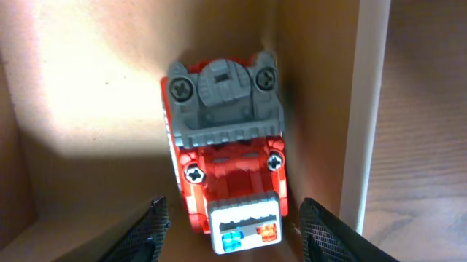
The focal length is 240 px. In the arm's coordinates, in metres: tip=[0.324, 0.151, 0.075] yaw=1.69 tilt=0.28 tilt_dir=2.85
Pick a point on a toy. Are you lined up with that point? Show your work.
Toy: pixel (224, 112)
Where the gripper would land: (225, 190)
Gap right in the image ≈ 0.000 m
Gap up in the image ≈ 0.038 m
Image right, in the arm's axes = (cos(yaw), sin(yaw)) = (cos(1.69), sin(1.69)) = (-0.119, 0.993)
Image up, in the arm's axes = (-sin(yaw), cos(yaw)) = (-0.993, -0.119)
Move = gap right · image right + gap up · image up = 0.000 · (-0.119, 0.993) + 0.038 · (-0.993, -0.119) = (-0.038, -0.005) m
New position = tip + move = (0.324, 0.151) + (-0.038, -0.005) = (0.286, 0.146) m
Distance to move = √((-0.038)² + (-0.005)²) = 0.038 m
Lined up (within 0.02 m)? 0.038 ≥ 0.02, so no
